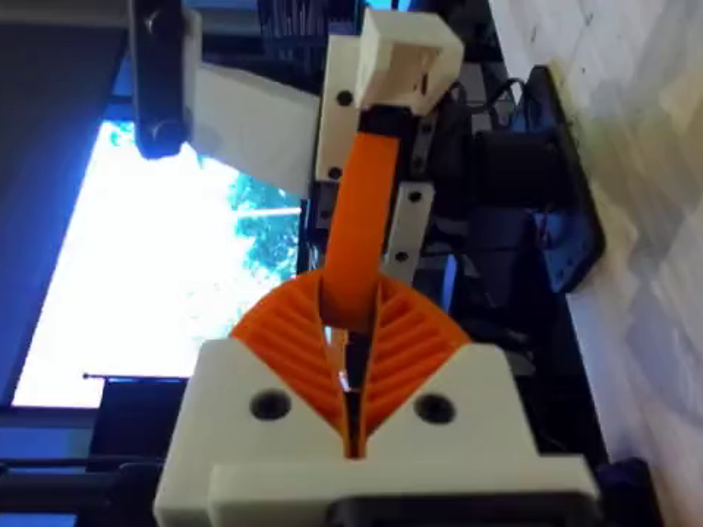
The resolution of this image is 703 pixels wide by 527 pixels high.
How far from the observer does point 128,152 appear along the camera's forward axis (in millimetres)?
2770

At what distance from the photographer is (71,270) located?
8.101 feet

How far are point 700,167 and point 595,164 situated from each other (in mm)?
107

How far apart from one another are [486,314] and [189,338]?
1464 millimetres

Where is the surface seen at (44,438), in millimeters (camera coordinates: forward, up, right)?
(2028, -672, -1177)

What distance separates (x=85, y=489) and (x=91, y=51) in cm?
324.1

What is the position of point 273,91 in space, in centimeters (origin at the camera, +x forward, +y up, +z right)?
(29.4, 9.5, -4.4)

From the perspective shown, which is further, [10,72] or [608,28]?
[10,72]

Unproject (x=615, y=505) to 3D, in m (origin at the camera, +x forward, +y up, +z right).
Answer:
(0.311, -0.138, 0.150)

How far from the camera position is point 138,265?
254.4cm

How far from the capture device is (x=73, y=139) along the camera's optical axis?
2.706 metres

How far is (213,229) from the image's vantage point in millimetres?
2697

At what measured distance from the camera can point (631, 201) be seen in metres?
0.338

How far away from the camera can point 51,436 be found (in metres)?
2.035

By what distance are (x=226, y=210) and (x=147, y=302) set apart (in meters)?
0.613

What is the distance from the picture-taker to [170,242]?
262.5 cm

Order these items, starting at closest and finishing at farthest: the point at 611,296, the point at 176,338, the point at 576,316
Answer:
the point at 611,296, the point at 576,316, the point at 176,338

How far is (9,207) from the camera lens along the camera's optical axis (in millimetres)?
2483

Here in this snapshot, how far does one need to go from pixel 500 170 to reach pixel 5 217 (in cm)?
269.3

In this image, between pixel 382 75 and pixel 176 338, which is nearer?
pixel 382 75

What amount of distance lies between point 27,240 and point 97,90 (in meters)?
0.948

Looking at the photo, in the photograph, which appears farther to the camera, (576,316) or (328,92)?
(576,316)

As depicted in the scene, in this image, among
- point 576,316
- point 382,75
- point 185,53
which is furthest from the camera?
point 576,316
